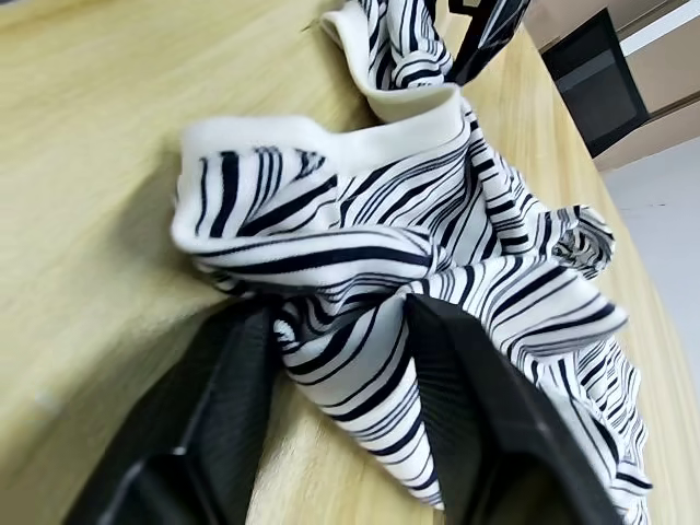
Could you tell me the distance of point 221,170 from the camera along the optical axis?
81 mm

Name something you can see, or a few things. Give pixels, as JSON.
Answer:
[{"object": "cloth", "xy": [383, 230]}]

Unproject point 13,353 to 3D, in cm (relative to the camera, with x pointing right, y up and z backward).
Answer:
(-6.5, -1.4, -6.4)

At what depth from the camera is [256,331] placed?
0.077 metres

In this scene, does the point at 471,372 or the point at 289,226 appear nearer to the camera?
the point at 471,372

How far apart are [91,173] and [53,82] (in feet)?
0.086

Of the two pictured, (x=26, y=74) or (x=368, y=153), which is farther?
(x=368, y=153)

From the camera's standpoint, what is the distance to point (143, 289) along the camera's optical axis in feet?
0.263

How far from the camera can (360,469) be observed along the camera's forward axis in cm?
10.9

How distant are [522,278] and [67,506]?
148 mm

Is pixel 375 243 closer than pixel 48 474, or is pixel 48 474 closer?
pixel 48 474

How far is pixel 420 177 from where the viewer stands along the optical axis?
0.472ft

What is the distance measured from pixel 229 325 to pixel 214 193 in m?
0.032

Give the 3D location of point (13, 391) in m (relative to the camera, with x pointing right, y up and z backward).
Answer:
(-0.064, -0.021, -0.062)

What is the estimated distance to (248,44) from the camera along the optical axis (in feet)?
0.425

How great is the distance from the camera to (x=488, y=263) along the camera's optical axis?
13.4 cm

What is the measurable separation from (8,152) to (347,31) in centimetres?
14.5

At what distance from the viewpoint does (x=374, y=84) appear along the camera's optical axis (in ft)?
0.549
